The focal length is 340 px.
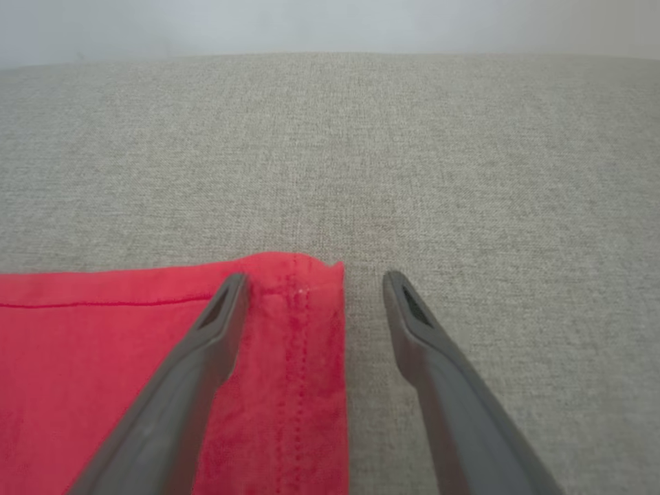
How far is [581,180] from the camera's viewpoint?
0.145 meters

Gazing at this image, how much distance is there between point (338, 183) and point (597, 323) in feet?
0.347

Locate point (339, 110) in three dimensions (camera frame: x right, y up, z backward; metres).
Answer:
(0.005, 0.069, -0.175)

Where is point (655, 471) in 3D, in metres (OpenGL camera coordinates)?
(0.090, -0.062, -0.084)

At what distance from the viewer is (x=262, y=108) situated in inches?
6.99

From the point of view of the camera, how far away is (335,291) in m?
0.115

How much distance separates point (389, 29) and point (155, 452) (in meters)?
0.378

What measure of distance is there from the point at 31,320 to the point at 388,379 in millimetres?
122

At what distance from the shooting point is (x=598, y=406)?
9.4 centimetres

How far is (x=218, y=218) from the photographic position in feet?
0.439

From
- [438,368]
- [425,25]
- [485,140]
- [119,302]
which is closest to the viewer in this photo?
[438,368]

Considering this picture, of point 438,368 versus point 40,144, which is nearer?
point 438,368

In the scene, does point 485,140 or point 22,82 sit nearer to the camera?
point 485,140

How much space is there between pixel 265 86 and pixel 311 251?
116 mm

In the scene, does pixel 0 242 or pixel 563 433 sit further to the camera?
pixel 0 242

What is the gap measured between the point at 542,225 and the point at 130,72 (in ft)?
0.784

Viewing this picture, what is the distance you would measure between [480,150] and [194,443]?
157 millimetres

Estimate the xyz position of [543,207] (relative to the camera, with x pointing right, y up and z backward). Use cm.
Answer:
(8.6, 1.6, -13.6)

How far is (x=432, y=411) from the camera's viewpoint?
0.069 m

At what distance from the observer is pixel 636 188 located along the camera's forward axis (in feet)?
0.470

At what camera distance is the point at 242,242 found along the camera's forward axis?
127mm

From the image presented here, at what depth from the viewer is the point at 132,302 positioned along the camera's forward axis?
114 mm

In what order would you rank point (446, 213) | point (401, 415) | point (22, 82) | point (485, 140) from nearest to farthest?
point (401, 415) → point (446, 213) → point (485, 140) → point (22, 82)
